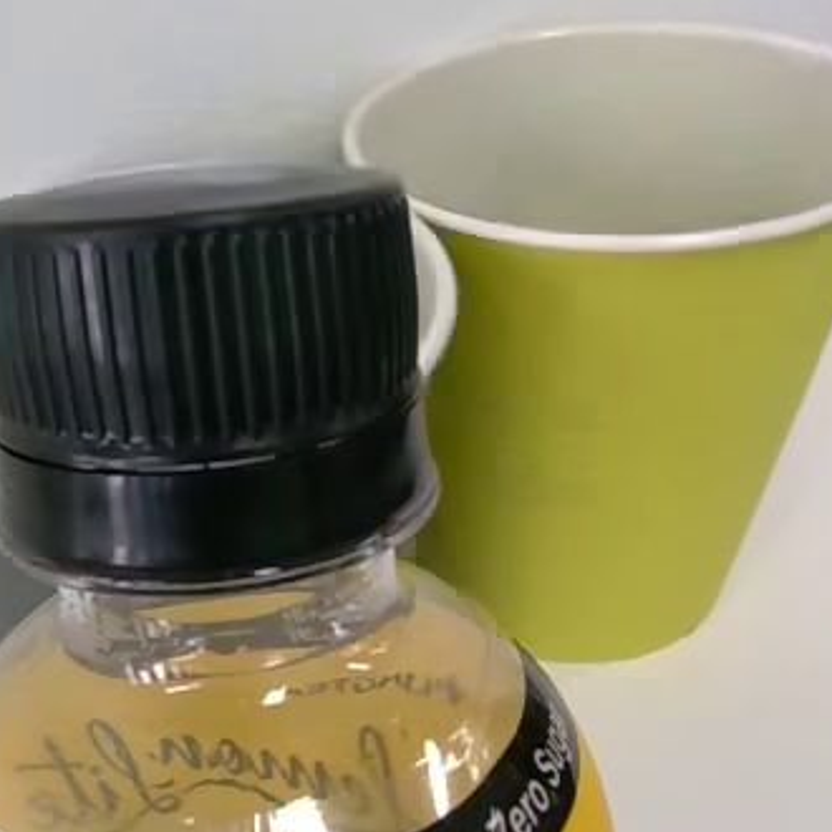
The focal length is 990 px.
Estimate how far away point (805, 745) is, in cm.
42.6
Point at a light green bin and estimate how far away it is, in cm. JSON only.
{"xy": [649, 407], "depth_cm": 34.9}
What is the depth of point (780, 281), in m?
0.314
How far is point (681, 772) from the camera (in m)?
0.424
